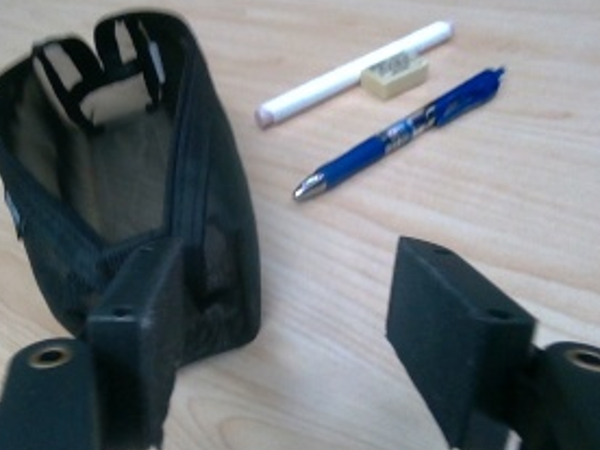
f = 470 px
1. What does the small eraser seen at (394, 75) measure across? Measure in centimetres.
2.2 centimeters.
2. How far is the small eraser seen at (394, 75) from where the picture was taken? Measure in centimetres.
27.0 centimeters.
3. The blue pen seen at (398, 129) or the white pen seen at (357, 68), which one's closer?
The blue pen.
